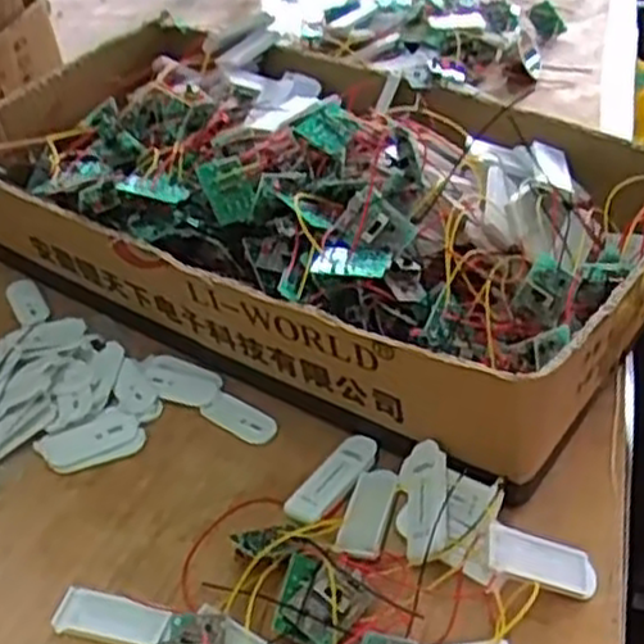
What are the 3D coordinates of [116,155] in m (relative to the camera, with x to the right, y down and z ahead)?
(-0.123, -0.099, 0.551)

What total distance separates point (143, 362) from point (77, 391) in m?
0.042

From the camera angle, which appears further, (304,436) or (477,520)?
(304,436)

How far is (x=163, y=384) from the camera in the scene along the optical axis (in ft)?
1.688

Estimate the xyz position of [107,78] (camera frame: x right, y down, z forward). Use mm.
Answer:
(-155, -176, 670)

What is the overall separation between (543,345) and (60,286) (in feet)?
1.029

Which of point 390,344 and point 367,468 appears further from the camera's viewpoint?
point 367,468

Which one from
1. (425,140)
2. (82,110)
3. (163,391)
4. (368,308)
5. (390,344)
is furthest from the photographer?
(82,110)

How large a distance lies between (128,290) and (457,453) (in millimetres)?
218

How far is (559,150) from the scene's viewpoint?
0.544 metres

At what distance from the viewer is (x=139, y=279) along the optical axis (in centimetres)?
50.6

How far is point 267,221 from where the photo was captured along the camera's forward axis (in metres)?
0.492

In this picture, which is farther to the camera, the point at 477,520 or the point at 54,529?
the point at 54,529

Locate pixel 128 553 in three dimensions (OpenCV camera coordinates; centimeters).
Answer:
(-9.2, 11.0, 43.2)

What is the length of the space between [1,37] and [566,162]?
0.453m

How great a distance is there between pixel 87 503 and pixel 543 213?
288mm

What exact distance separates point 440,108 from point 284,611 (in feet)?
1.079

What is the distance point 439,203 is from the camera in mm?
487

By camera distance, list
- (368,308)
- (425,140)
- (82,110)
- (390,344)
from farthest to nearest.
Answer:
(82,110)
(425,140)
(368,308)
(390,344)

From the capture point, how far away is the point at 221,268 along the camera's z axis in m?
0.497

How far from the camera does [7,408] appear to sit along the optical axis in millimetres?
502

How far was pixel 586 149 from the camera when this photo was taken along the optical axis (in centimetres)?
54.0

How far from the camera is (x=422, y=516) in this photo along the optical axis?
1.353 ft
